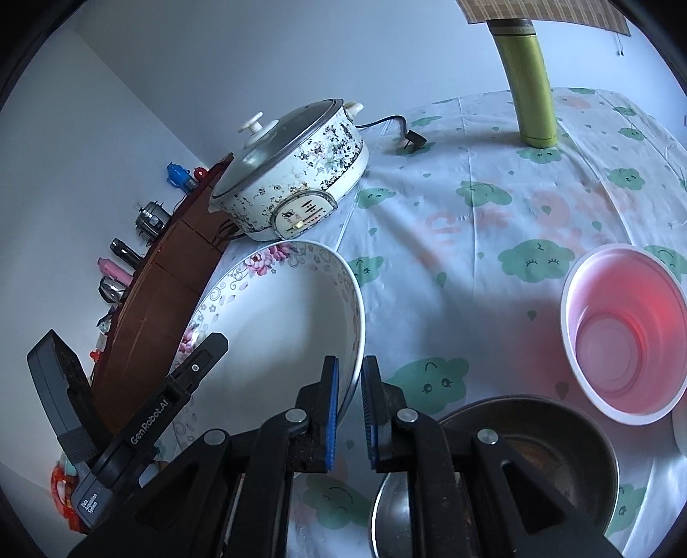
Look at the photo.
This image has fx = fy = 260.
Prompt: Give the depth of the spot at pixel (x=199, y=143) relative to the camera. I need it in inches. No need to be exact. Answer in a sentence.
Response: The depth of the spot at pixel (x=199, y=143) is 76 inches.

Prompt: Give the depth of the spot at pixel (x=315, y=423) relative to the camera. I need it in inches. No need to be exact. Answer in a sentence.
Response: The depth of the spot at pixel (x=315, y=423) is 3 inches.

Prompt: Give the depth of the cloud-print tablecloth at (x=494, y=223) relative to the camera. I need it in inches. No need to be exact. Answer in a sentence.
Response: The depth of the cloud-print tablecloth at (x=494, y=223) is 9 inches.

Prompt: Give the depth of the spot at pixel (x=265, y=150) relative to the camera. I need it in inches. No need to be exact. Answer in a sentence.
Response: The depth of the spot at pixel (x=265, y=150) is 13 inches.

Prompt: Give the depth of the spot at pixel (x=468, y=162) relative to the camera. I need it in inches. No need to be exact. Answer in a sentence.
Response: The depth of the spot at pixel (x=468, y=162) is 12 inches.

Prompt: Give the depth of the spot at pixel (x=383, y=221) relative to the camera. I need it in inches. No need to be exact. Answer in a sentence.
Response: The depth of the spot at pixel (x=383, y=221) is 12 inches.

